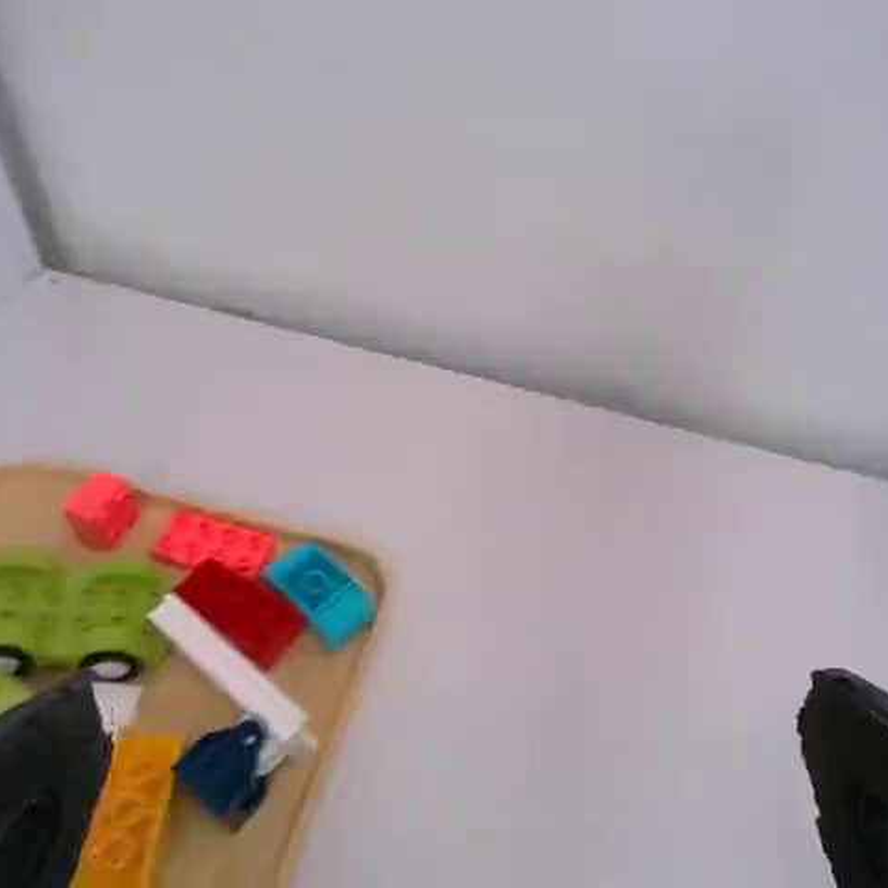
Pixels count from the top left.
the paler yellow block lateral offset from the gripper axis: left: 137 mm
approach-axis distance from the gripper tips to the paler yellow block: 125 mm
